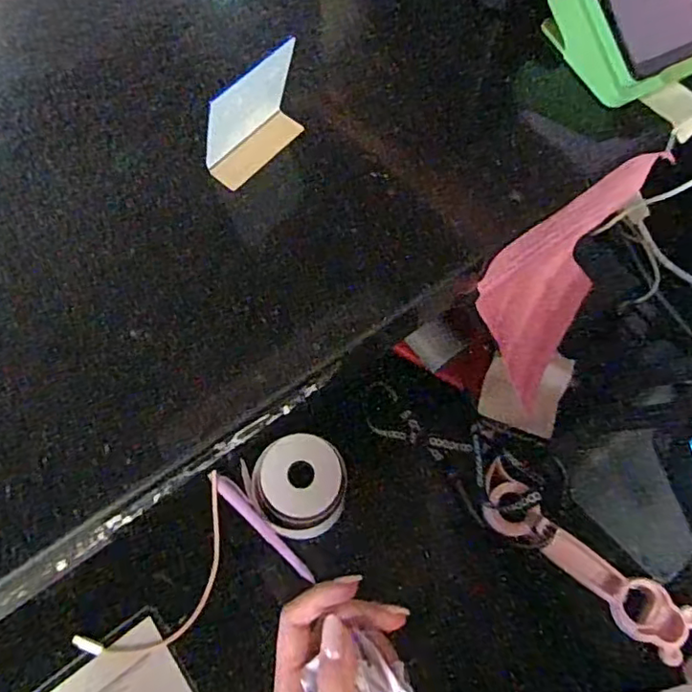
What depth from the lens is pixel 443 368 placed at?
57.6 cm

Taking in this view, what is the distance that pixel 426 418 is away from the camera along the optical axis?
1.913 feet

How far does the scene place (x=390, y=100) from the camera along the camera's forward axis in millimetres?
519

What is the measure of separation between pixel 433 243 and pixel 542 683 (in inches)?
15.61

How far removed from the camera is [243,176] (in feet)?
1.110

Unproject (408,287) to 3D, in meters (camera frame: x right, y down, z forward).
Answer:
(0.060, -0.057, 0.575)

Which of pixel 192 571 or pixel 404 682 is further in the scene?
pixel 192 571

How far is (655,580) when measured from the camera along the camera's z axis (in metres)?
0.529

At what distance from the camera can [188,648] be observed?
1.687ft

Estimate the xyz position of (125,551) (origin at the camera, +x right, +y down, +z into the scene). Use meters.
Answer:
(-0.195, 0.182, 0.530)

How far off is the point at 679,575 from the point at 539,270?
0.306 meters

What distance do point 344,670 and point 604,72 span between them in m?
0.361

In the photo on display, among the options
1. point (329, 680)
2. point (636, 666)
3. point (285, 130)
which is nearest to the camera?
point (329, 680)

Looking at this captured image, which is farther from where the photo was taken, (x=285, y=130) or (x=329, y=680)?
(x=285, y=130)

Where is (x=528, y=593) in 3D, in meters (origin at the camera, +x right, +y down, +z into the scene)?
(0.164, 0.222, 0.550)

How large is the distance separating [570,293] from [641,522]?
8.87 inches

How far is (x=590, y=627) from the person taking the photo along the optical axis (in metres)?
0.530

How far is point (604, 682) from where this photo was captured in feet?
1.694

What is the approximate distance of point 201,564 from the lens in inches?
21.16

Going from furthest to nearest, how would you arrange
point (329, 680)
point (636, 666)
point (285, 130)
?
point (636, 666)
point (285, 130)
point (329, 680)

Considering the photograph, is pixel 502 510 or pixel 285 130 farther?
pixel 502 510

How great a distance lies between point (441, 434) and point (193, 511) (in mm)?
243

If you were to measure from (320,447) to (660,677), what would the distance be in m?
0.335
